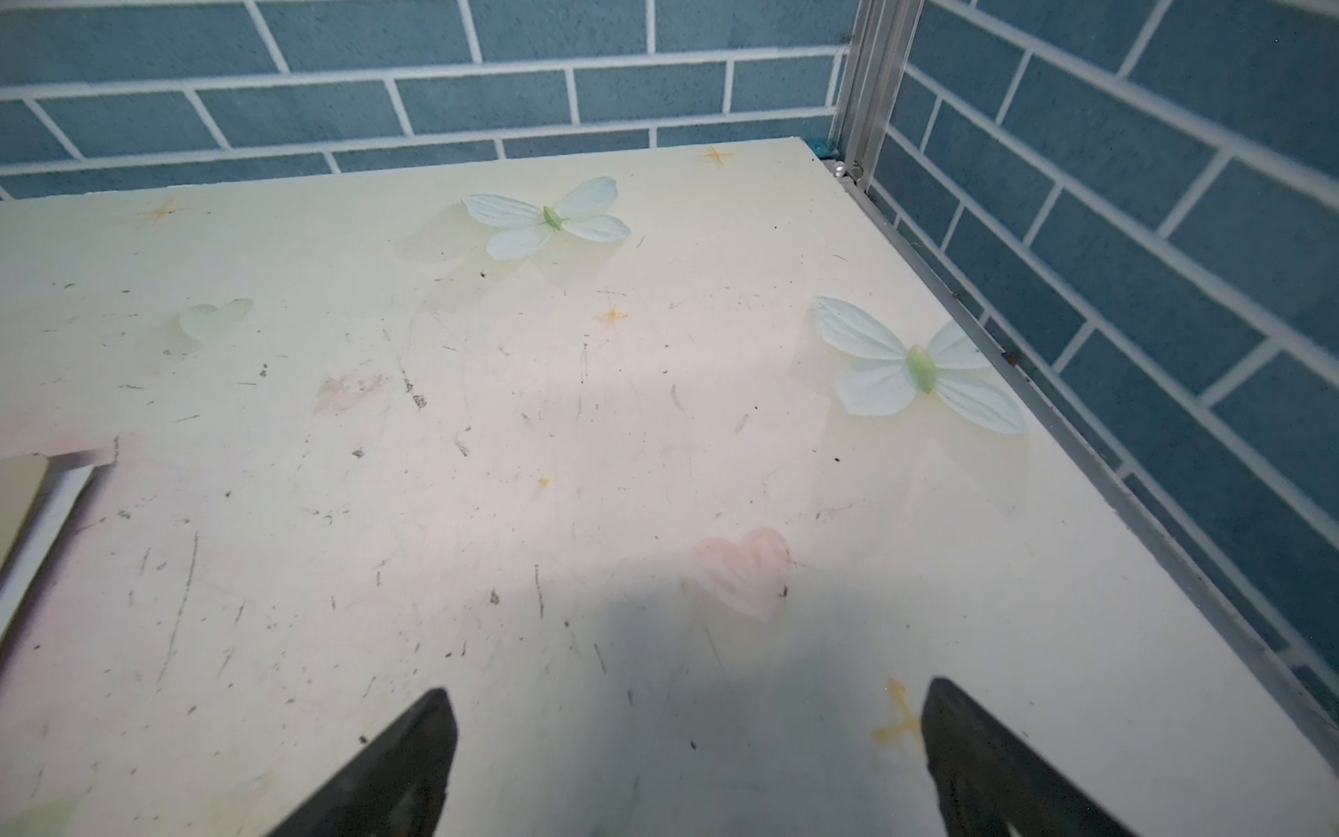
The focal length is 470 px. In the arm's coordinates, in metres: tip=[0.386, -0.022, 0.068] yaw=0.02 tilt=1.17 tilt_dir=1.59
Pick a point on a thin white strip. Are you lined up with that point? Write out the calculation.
Thin white strip: at (1220, 161)
Going straight down, the gripper lands at: (673, 752)
Offset right in the image ≈ 0.246 m
Offset up in the image ≈ 0.201 m
Image right, in the arm's axes = (cos(yaw), sin(yaw)) = (cos(0.02), sin(0.02)) = (1.000, 0.020)
Image up, in the arm's axes = (-sin(yaw), cos(yaw)) = (-0.020, 1.000)
Move = offset right · image right + offset up · image up = 0.246 · (1.000, 0.020) + 0.201 · (-0.020, 1.000) = (0.242, 0.206) m
Goal = tip + move = (0.386, -0.022) + (0.242, 0.206) = (0.628, 0.184) m
Length of the move = √(0.242² + 0.206²) = 0.318 m
Lined up (within 0.02 m)? 0.318 ≥ 0.02, so no
